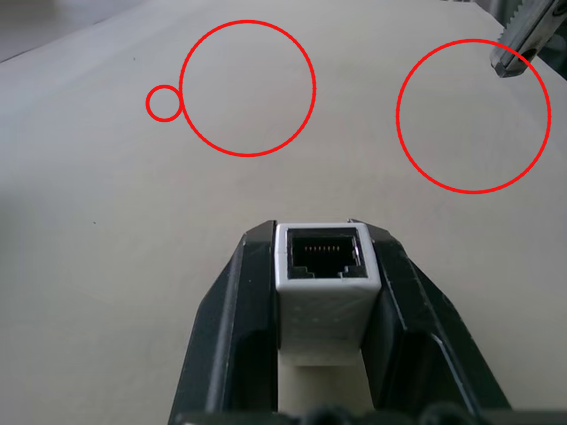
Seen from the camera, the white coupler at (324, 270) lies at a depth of 3.1 inches.
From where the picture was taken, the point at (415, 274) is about 2.7 inches away.
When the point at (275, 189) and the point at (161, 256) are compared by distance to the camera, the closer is the point at (161, 256).
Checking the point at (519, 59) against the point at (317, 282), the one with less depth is the point at (317, 282).
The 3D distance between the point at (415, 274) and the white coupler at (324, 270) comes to 0.8 inches.
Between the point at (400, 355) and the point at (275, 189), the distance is 3.7 inches.
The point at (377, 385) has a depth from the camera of 2.6 inches.
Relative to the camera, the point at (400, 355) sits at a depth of 2.4 inches.
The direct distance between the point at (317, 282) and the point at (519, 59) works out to 4.5 inches.
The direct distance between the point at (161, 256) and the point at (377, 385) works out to 3.1 inches.
